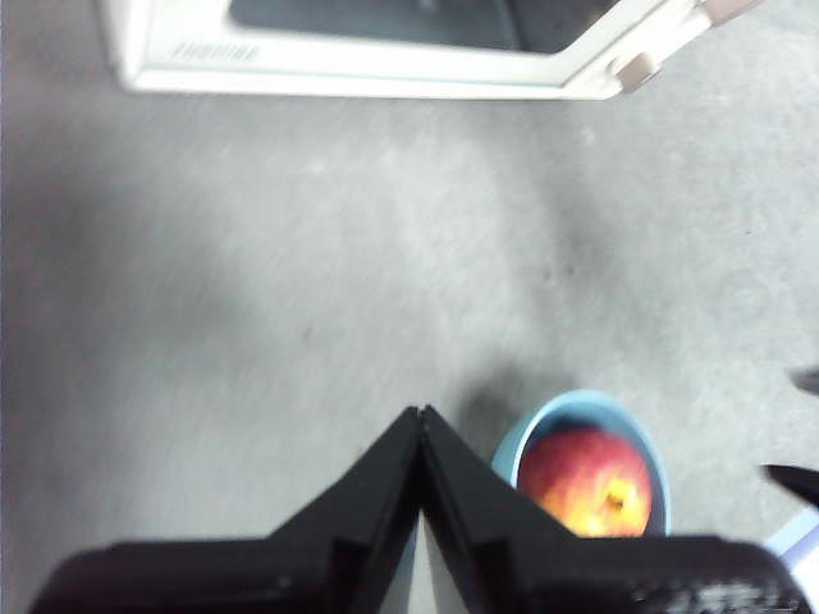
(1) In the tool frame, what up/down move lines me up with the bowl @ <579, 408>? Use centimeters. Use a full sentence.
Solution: The up/down move of the end effector in its own frame that lines it up with the bowl @ <579, 408> is 11.2 centimeters down.
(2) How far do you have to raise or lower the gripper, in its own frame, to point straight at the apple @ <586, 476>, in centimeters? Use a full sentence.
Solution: Aligning the fingers with the apple @ <586, 476>, as seen in the wrist camera, takes a vertical move of 12.9 centimeters down.
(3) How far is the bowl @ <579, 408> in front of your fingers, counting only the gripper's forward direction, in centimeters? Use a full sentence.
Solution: To be level with the bowl @ <579, 408>, the gripper must still advance 20.8 centimeters.
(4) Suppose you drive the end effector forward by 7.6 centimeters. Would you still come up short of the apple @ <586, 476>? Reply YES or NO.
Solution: YES.
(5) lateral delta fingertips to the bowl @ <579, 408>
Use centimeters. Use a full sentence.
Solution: I need to move sideways to line up with the bowl @ <579, 408>, and the move is 9.7 centimeters to the right.
